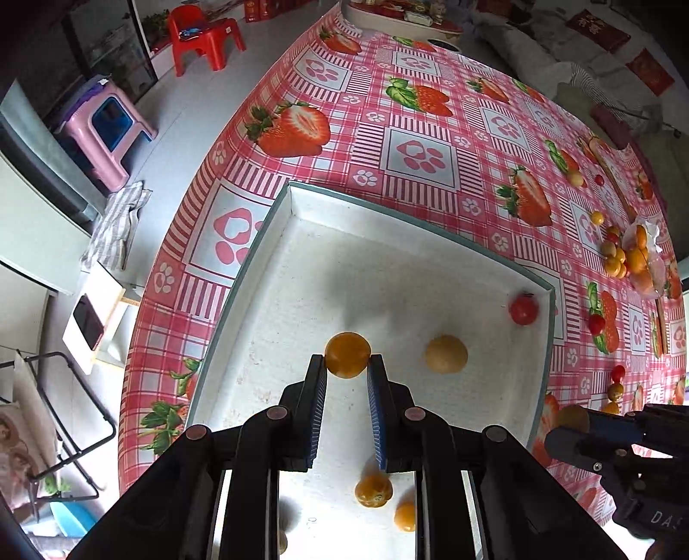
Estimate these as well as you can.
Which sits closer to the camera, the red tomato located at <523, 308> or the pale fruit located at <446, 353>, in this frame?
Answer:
Pretty sure it's the pale fruit.
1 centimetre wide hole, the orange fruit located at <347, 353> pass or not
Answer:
No
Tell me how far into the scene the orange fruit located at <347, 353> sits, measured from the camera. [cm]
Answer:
Depth: 11.5 centimetres.
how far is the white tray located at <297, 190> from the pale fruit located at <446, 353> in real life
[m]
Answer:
About 0.136 metres apart.
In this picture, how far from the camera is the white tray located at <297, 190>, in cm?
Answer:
About 15.9 centimetres from the camera.
